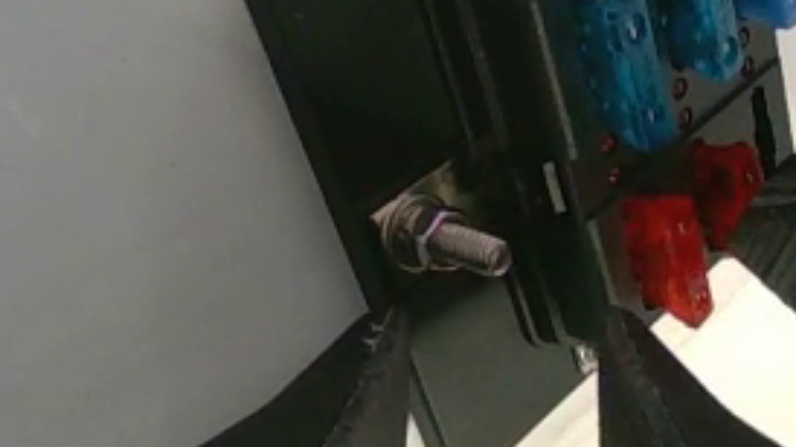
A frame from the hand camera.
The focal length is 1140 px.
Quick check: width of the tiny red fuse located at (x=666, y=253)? 1.0 centimeters
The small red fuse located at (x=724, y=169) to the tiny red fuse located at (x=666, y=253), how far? 1.6 centimeters
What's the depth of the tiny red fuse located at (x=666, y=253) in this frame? 14.9 centimeters
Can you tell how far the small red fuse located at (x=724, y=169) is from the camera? 15.6 centimeters
